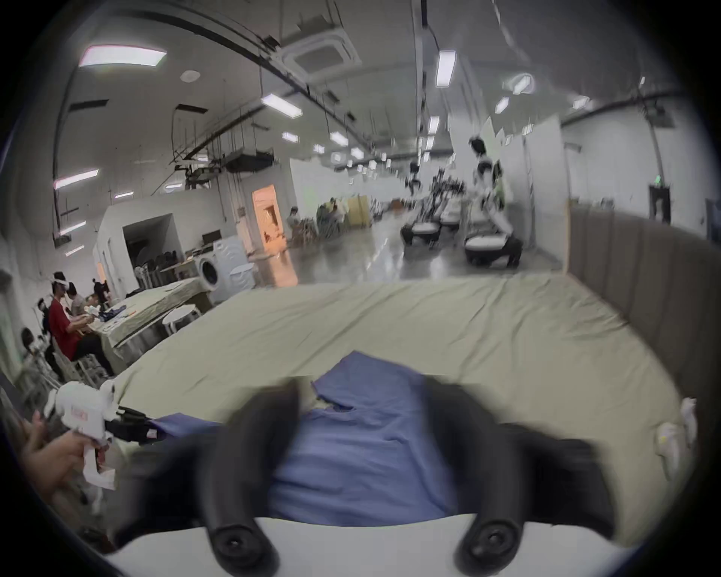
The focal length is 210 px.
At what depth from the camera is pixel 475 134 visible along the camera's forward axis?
167.54 inches

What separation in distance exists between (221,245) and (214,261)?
0.239m

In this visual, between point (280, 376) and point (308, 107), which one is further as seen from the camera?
point (308, 107)

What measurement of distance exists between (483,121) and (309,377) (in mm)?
6865

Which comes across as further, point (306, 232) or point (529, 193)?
point (306, 232)

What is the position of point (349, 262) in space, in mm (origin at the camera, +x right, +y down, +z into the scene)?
(-180, -435, 3560)

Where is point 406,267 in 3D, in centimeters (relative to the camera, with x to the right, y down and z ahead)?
(61.6, -28.7, 280.8)

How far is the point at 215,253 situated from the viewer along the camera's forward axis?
2330 mm

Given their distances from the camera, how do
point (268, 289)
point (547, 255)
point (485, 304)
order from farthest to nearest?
point (547, 255) → point (268, 289) → point (485, 304)

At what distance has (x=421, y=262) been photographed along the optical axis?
2847 mm

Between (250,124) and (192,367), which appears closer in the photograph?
(192,367)

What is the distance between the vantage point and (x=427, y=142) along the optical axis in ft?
21.069

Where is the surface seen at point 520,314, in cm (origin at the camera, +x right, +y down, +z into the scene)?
(50.4, 8.3, 54.8)

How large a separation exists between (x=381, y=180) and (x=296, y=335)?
25.608 feet

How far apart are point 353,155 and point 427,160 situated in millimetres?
2766

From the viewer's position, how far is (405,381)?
0.413 meters

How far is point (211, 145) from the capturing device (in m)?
5.300

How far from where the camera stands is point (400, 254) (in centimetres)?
347.4

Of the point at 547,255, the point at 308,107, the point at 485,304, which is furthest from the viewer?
the point at 308,107

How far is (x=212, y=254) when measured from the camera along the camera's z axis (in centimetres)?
233.8

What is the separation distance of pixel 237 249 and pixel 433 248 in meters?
3.107

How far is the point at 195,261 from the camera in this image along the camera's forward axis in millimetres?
2462

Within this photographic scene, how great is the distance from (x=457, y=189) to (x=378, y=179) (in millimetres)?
5938
